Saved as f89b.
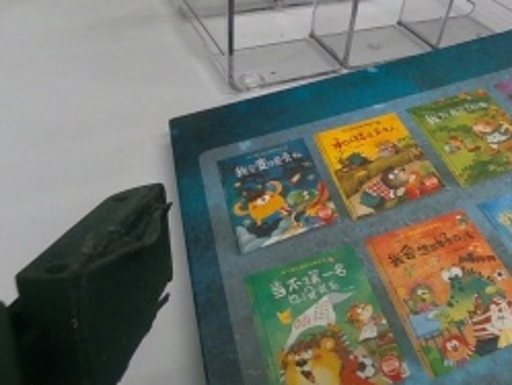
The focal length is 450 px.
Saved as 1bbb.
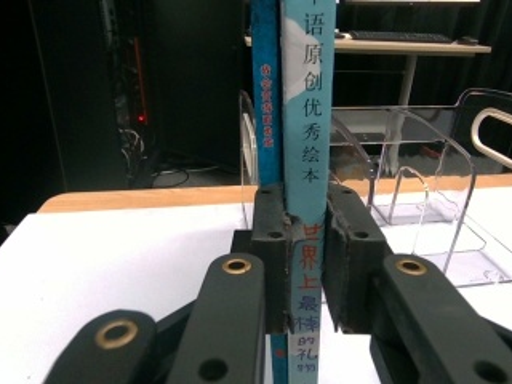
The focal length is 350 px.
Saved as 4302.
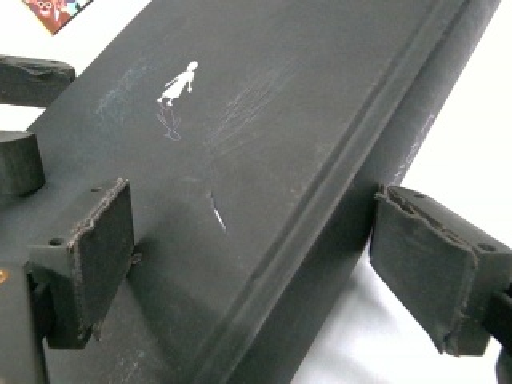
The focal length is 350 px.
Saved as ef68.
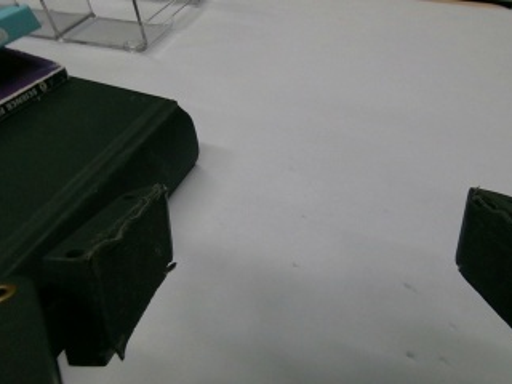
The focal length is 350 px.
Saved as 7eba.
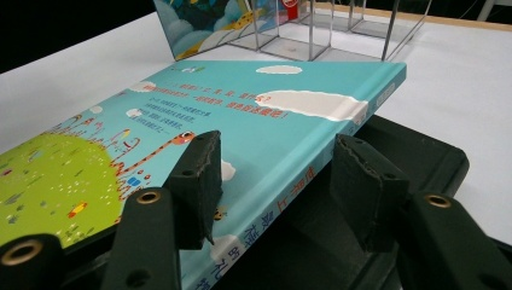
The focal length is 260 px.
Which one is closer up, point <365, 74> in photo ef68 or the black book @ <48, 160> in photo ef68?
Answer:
the black book @ <48, 160> in photo ef68
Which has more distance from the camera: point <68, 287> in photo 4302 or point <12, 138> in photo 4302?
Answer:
point <12, 138> in photo 4302
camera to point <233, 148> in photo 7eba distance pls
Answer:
0.13 m
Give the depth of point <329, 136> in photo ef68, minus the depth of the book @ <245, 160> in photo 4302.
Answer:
0.10 m
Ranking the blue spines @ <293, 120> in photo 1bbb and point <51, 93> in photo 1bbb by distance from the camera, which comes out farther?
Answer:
point <51, 93> in photo 1bbb
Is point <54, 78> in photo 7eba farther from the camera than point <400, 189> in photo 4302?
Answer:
yes
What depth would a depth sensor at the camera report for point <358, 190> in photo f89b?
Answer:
0.18 m
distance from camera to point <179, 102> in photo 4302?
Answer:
0.12 m
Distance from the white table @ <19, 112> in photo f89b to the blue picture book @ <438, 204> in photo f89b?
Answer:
0.22 m
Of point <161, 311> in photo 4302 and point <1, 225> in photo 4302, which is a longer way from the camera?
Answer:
point <1, 225> in photo 4302
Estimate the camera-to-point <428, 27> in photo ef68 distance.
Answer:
0.30 m
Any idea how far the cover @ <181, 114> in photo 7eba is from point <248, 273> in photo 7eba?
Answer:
0.12 m
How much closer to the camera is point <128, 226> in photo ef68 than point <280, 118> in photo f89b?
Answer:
0.14 m
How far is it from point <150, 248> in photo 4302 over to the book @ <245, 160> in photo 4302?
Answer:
0.03 m
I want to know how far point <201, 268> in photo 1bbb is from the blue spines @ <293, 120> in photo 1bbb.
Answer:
0.27 m
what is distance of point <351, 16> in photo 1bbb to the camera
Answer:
1.76 m
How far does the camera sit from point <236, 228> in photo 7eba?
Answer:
0.08 m
